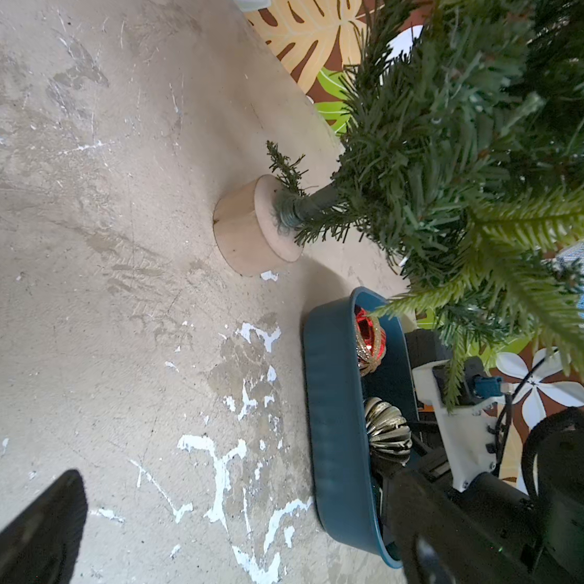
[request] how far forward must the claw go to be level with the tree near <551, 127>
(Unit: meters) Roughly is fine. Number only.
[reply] 0.10
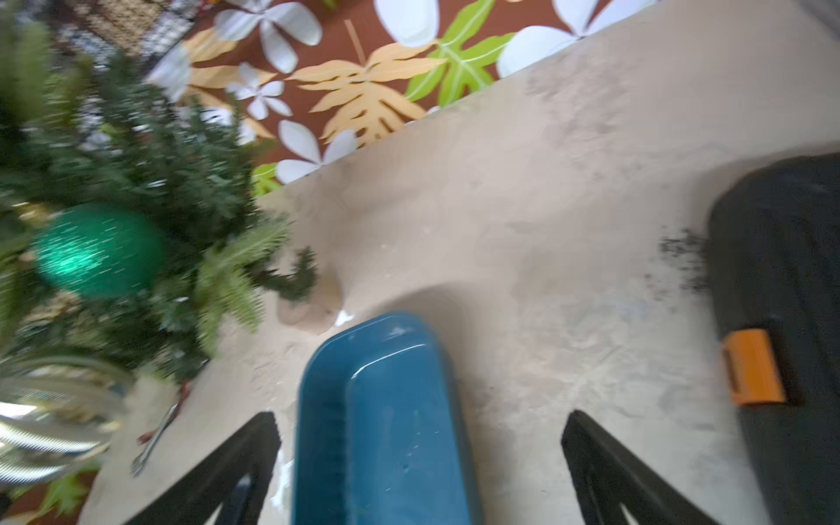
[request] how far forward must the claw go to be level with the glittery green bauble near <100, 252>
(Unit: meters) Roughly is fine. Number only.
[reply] 0.12
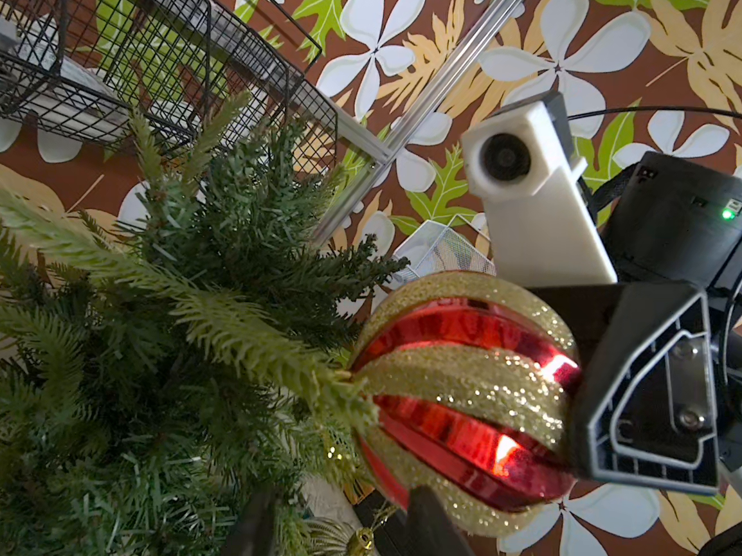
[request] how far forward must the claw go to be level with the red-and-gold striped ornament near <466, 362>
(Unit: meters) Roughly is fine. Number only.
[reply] 0.03
